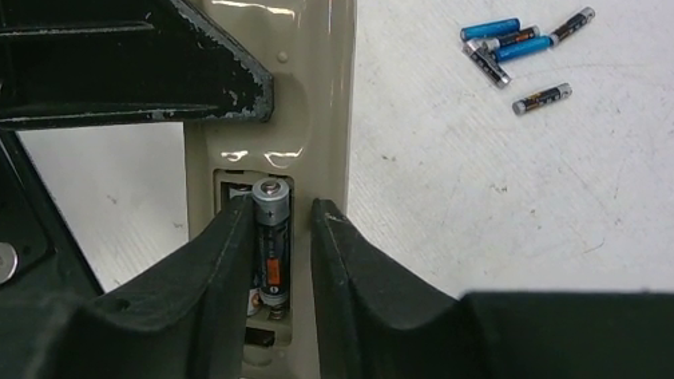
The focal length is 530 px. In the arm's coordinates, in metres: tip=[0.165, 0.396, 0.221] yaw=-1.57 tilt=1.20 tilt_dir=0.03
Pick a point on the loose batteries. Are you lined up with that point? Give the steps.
Loose batteries: at (518, 52)
Where the gripper would land if it went straight down: (279, 210)
Offset right in the image: about 0.157 m
Offset up in the image: about 0.159 m
Image right, in the arm's axes = (cos(yaw), sin(yaw)) = (cos(-1.57), sin(-1.57)) = (0.001, -1.000)
Image up, in the arm's axes = (-sin(yaw), cos(yaw)) = (1.000, 0.001)
Move = offset right * image right + offset up * image up = 0.157 * (0.001, -1.000) + 0.159 * (1.000, 0.001) = (0.159, -0.157) m
Goal = tip + move = (0.165, 0.396) + (0.159, -0.157) = (0.324, 0.239) m
Distance to move = sqrt(0.159^2 + (-0.157)^2) = 0.223 m
Lined up (within 0.02 m)? 0.223 >= 0.02, so no
